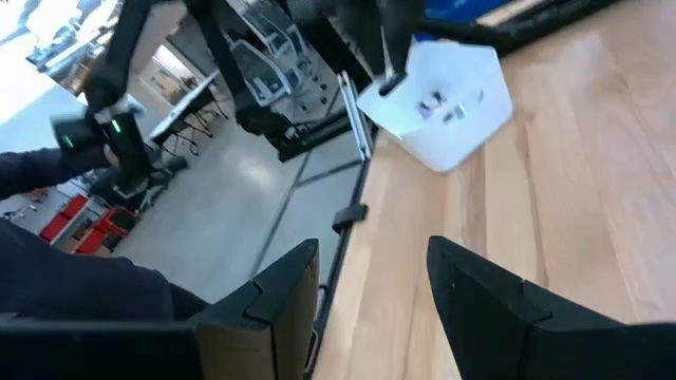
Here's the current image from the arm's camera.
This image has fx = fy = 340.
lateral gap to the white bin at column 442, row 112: Right 100 mm
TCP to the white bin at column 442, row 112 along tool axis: 282 mm
